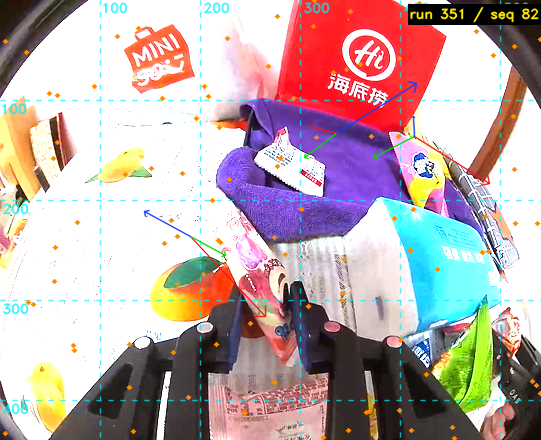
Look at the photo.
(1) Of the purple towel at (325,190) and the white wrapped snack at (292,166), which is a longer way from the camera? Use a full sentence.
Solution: Out of the purple towel at (325,190) and the white wrapped snack at (292,166), the one further from the camera is the purple towel.
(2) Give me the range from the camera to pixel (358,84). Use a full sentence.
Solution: From the viewpoint of this photo, pixel (358,84) is 8.7 inches away.
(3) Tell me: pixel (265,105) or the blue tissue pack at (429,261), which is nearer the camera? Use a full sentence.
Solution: For pixel (265,105) versus the blue tissue pack at (429,261), closer to the camera is the blue tissue pack at (429,261).
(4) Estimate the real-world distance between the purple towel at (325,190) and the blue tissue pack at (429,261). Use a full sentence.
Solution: The real-world distance between the purple towel at (325,190) and the blue tissue pack at (429,261) is approximately 5.0 inches.
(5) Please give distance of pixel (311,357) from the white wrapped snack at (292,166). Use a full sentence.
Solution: The real-world distance between pixel (311,357) and the white wrapped snack at (292,166) is approximately 5.8 inches.
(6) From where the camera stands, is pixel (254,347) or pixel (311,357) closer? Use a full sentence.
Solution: In this photo, of pixel (254,347) and pixel (311,357), the one closer to the camera is pixel (311,357).
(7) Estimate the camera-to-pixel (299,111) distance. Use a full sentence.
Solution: The camera sees pixel (299,111) at a depth of 10.1 inches.
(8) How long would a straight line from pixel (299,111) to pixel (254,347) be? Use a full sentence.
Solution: distance from pixel (299,111) to pixel (254,347) is roughly 11.3 inches
